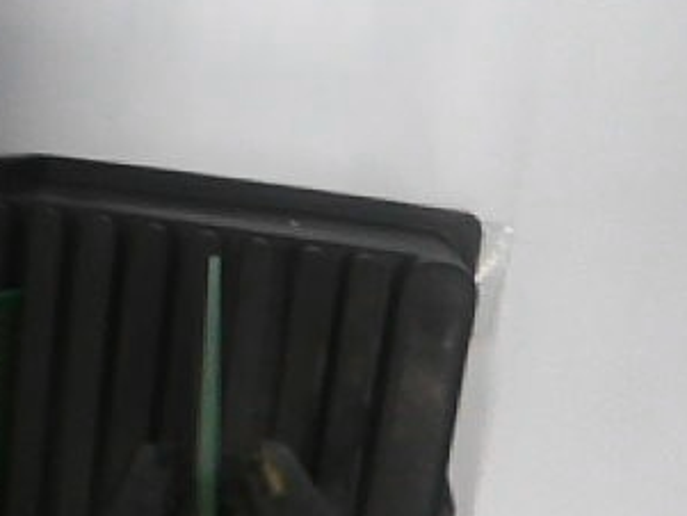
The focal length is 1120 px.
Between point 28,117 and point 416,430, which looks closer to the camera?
point 416,430

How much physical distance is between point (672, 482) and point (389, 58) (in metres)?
0.11

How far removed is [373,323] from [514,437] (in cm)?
5.7

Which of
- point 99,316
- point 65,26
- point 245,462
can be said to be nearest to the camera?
point 245,462

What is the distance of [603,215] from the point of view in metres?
0.24

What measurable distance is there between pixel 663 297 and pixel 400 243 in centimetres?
6.2

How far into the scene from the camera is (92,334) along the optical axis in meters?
0.20

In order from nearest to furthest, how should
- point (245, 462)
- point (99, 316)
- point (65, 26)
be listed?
point (245, 462), point (99, 316), point (65, 26)

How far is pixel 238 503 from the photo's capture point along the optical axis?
11.0 centimetres

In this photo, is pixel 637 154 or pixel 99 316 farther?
pixel 637 154

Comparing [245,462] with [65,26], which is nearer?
[245,462]

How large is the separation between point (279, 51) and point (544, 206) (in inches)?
2.48

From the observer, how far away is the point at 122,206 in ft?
0.67

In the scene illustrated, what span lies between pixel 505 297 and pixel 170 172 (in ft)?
0.24

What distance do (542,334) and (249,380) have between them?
0.07 metres

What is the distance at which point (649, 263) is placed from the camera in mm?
240

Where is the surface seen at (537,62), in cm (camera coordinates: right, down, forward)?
(3.9, -4.0, 23.5)

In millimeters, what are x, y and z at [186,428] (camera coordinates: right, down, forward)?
(-28, 31, 201)

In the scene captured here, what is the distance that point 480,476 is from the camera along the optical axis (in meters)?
0.24

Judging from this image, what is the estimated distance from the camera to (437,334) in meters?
0.20

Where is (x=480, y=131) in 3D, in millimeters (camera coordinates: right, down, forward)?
(28, -26, 235)

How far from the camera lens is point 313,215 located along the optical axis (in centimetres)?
22.8

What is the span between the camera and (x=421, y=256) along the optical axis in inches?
7.91
